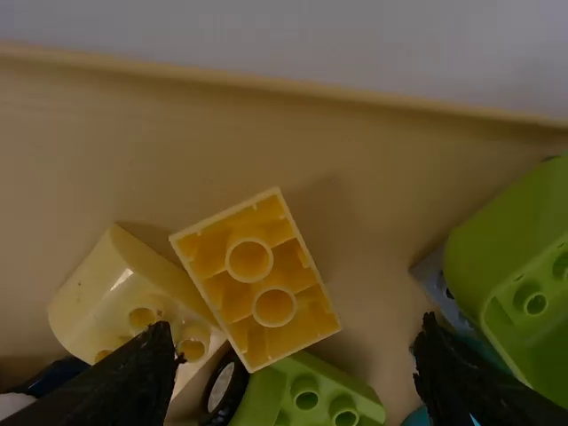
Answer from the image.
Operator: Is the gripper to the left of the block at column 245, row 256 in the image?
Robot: No
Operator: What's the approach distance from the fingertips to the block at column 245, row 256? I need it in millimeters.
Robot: 17mm
